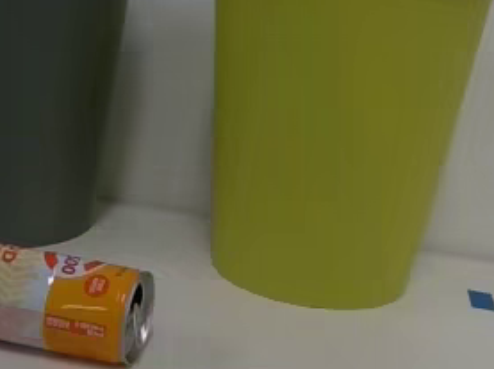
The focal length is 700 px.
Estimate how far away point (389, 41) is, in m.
0.431
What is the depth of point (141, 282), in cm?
39.3
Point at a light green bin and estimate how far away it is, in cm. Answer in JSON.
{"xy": [336, 122], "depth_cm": 45.2}
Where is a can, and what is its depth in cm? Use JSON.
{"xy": [43, 300], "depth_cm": 37.0}
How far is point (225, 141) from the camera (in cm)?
50.5
